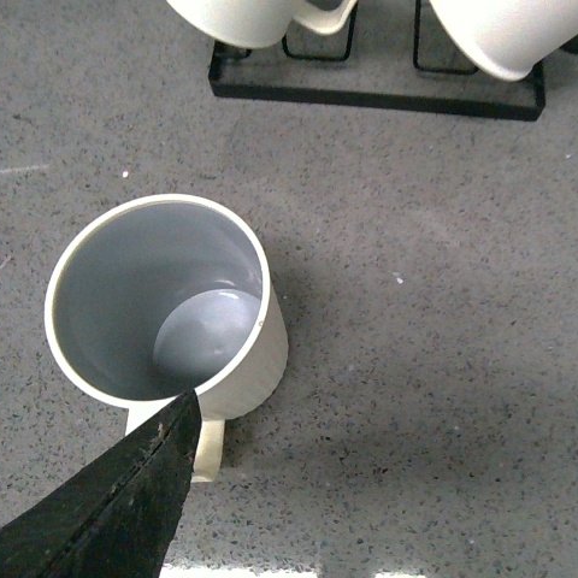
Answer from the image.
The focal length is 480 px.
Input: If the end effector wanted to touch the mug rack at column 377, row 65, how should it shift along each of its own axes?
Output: right by 1.0 cm, then up by 4.1 cm, then forward by 29.4 cm
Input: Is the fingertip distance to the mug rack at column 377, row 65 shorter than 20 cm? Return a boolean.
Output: false
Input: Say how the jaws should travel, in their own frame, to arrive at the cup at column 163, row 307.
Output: left by 10.9 cm, then down by 6.6 cm, then forward by 14.4 cm
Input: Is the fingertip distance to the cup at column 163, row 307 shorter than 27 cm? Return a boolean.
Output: true
